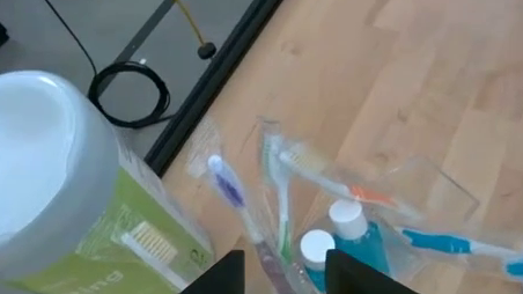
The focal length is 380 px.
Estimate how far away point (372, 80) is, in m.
0.401
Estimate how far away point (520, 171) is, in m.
0.329
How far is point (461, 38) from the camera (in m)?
0.401
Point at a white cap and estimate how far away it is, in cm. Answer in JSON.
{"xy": [346, 210], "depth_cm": 25.4}
